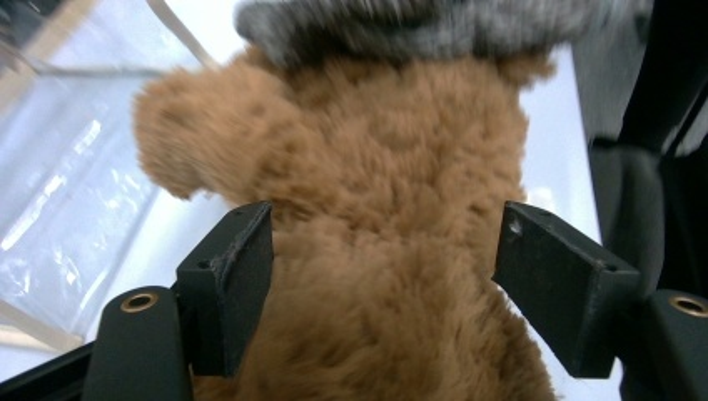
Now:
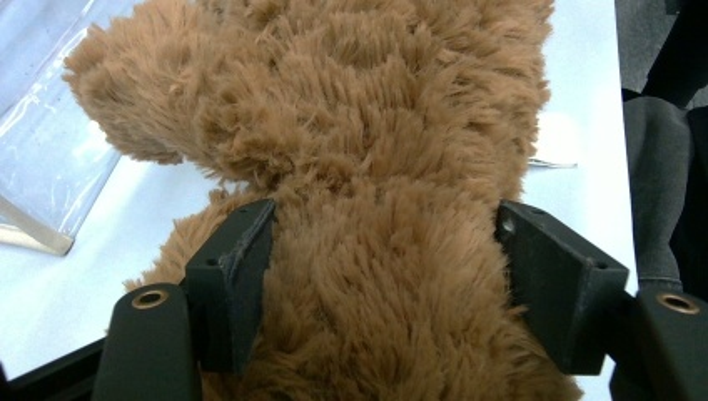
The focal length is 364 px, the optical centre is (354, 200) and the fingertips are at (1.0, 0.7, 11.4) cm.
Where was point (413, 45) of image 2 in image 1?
[377, 199]
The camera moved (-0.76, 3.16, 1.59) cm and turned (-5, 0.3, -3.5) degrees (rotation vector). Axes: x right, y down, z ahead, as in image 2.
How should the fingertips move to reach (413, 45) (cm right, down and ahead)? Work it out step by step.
Same point in image 1: (377, 199)
Lens distortion: small
Without the rotation = (377, 199) rotated by (5, -0.3, 3.5) degrees = (376, 169)
Disparity in y = 169 - 45 = 124 px
Pixels from centre = 169 - 200 = -31 px
Depth = (focal length × move down - pixels from centre × move ahead) / disparity = (364 × 3.16 - (-31) × 1.59) / 124 = (1150.24 - (-49.29)) / 124 = 1199.53 / 124 = 9.7 cm
Right of the camera = (x - centre x) × depth / focal length = (413 - 354) × 9.7 / 364 = 1.6 cm
Down from the camera = (y - centre y) × depth / focal length = (45 - 200) × 9.7 / 364 = -4.1 cm
Offset = (right, down, depth) - fingertips = (1.6, -4.1, 9.7) - (1.0, 0.7, 11.4) = (0.6, -4.8, -1.7) cm
Would closing now pinch that exact spot? no
